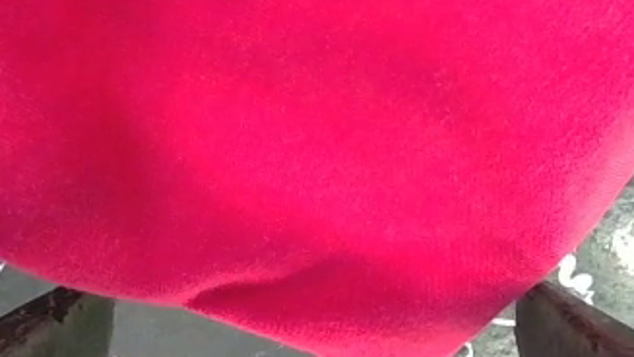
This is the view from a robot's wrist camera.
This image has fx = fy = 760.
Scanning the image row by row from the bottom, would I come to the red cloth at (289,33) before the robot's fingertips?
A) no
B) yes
A

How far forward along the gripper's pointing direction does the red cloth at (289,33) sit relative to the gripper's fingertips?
0.6 centimeters.

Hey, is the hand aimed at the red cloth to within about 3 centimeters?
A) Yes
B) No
B

